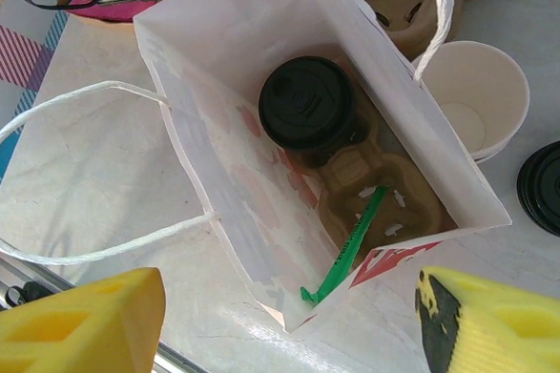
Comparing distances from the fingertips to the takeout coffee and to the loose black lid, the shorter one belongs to the takeout coffee.
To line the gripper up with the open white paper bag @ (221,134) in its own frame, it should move 0.047 m to the left and 0.042 m down.
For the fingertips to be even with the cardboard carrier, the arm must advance 0.239 m.
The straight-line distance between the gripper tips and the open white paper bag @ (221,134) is 0.192 m.
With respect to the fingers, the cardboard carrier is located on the right.
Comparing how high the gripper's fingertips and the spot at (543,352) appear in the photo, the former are higher.
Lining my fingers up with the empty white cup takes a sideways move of 0.167 m to the right.
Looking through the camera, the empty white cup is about 0.323 m away.
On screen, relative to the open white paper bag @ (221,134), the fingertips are lower.
